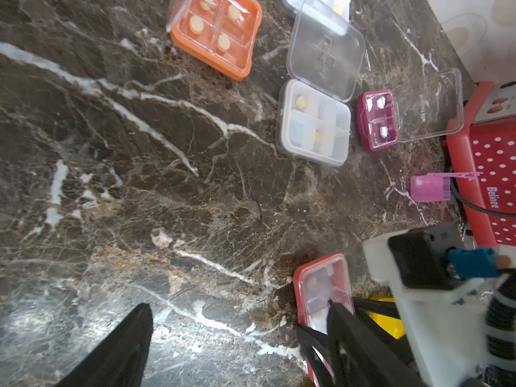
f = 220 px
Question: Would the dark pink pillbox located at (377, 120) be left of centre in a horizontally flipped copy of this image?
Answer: yes

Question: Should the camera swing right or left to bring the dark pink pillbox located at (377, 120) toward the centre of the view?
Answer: right

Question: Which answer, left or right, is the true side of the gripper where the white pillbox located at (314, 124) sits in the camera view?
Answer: right

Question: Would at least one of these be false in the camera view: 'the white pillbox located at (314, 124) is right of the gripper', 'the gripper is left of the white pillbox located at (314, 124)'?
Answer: no

